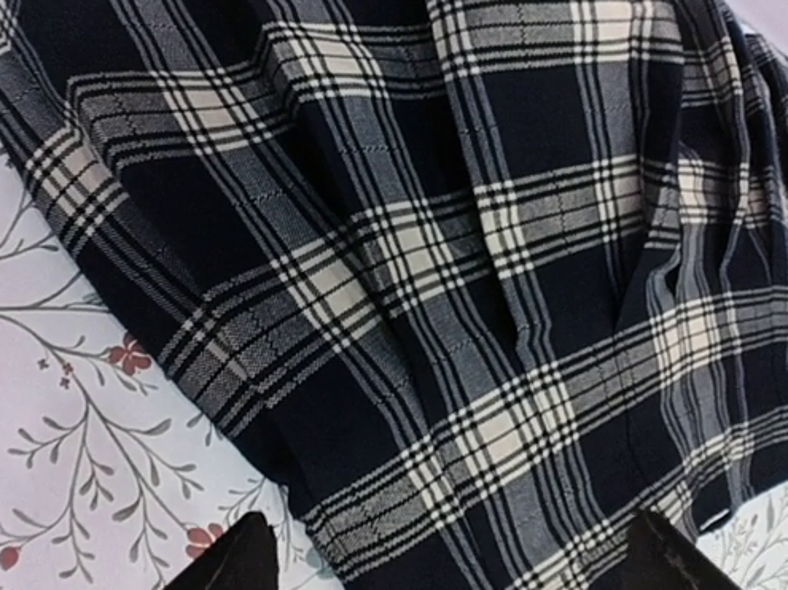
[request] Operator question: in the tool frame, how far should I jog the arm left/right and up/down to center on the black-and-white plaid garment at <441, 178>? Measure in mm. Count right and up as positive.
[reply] -4, 24
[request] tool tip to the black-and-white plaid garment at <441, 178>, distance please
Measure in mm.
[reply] 156
